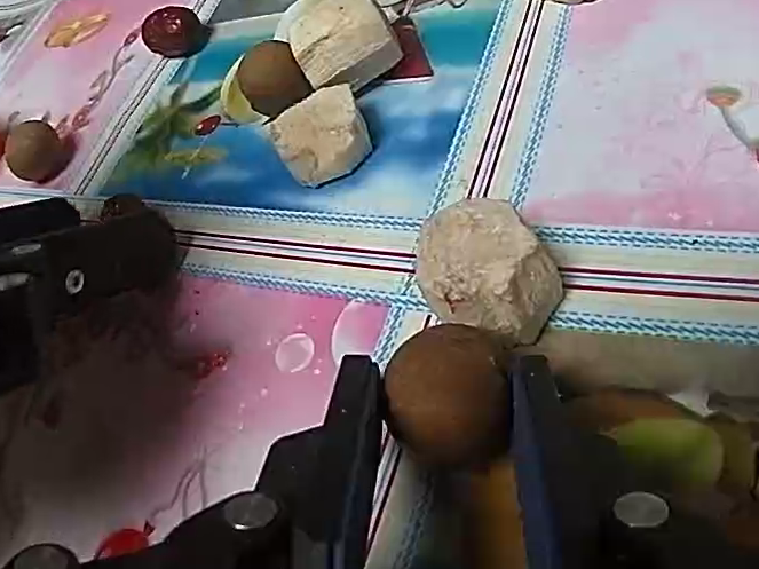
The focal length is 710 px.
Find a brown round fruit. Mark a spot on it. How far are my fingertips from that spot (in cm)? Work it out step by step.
Where the fingertips would meet: pixel (450, 387), depth ≈ 12.9 cm
Brown round fruit: pixel (449, 378), depth ≈ 11.3 cm
Ahead = object depth − fingertip depth = 11.3 − 12.9 = -1.6 cm
Right of the fingertips ≈ 0.0 cm
Down from the fingertips ≈ -0.6 cm
Distance = √(ahead² + right² + down²) = √((-1.6)² + 0.0² + (-0.6)²) = 1.7 cm
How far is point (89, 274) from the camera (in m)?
0.147
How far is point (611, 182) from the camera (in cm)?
15.3
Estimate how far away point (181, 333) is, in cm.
16.7
